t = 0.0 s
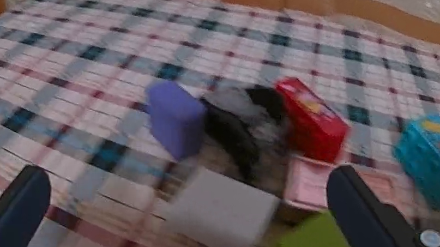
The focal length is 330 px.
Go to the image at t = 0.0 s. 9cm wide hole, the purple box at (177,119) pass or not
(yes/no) yes
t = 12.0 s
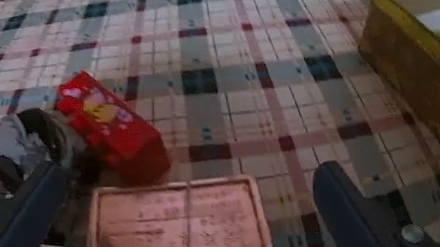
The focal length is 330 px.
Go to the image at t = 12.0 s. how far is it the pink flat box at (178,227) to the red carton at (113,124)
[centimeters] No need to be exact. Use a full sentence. The vector from the pink flat box at (178,227) to the red carton at (113,124) has a length of 5cm.
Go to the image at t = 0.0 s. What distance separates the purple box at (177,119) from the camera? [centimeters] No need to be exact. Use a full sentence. The purple box at (177,119) lies at roughly 19cm from the camera.
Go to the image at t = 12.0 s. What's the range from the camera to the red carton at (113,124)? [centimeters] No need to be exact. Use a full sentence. The depth of the red carton at (113,124) is 15cm.
